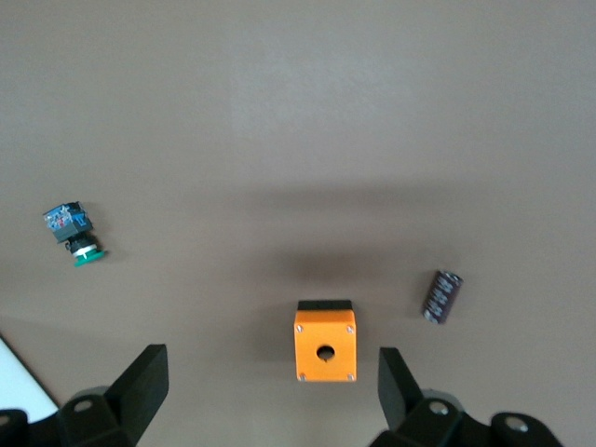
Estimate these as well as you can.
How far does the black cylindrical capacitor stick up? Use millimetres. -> I'd say 30 millimeters.
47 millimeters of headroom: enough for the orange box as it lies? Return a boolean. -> false
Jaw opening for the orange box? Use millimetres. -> Roughly 72 millimeters.
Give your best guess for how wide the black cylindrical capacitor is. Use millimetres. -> 31 millimeters
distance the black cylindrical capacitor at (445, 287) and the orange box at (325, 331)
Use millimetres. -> About 157 millimeters.
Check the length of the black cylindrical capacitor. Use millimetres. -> I'd say 66 millimeters.
